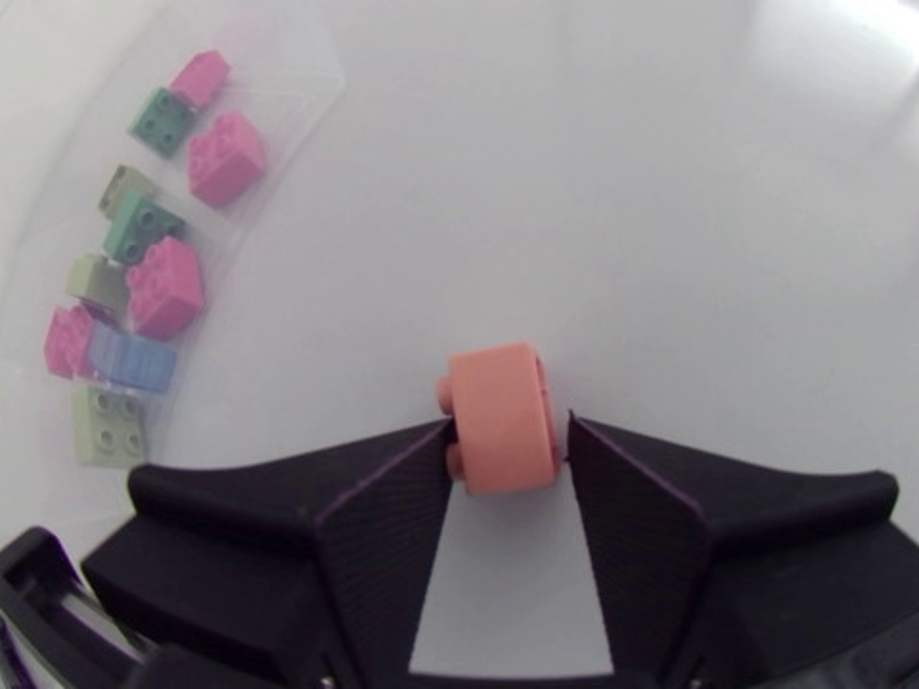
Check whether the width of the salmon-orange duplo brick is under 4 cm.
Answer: yes
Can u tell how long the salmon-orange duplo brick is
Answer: around 3.2 cm
